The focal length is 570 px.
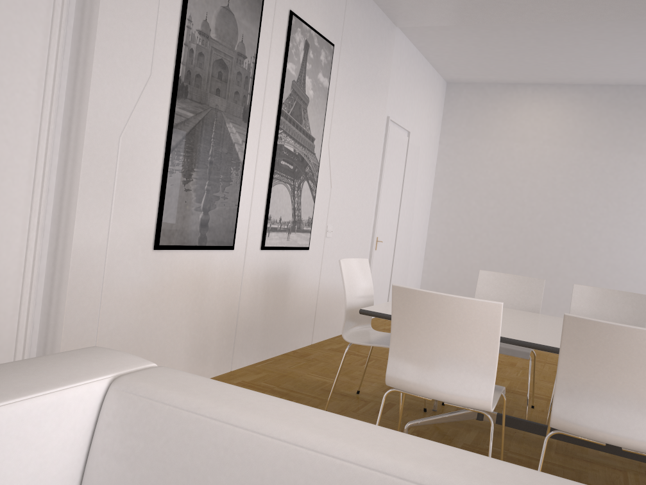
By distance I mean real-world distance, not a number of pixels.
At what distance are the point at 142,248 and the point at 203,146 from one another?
741 millimetres

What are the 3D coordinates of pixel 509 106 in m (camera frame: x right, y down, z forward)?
(2.78, -2.03, 8.47)

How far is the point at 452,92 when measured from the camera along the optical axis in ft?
29.0

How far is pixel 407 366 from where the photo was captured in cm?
253

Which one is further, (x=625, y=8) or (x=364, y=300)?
(x=625, y=8)

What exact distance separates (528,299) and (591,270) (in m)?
4.44

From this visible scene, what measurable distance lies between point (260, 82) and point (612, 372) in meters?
2.84

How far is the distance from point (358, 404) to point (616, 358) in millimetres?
1908

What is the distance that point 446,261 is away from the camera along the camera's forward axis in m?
8.84

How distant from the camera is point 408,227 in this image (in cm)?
803

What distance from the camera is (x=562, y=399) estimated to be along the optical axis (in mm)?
2268

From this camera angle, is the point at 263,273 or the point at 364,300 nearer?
the point at 364,300

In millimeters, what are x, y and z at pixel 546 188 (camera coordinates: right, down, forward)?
(3245, -782, 8232)

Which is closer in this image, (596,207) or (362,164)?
(362,164)

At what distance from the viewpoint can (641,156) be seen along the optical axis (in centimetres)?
772

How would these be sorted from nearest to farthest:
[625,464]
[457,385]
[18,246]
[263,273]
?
1. [457,385]
2. [18,246]
3. [625,464]
4. [263,273]

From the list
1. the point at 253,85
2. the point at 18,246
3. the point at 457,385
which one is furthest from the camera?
the point at 253,85

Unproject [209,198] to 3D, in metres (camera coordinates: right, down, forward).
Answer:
(-0.71, -0.27, 3.57)

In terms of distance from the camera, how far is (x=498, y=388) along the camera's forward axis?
2705mm

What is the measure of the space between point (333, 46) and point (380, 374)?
276 centimetres

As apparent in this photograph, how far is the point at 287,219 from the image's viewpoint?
177 inches

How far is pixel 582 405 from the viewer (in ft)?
7.30

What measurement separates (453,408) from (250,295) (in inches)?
64.0
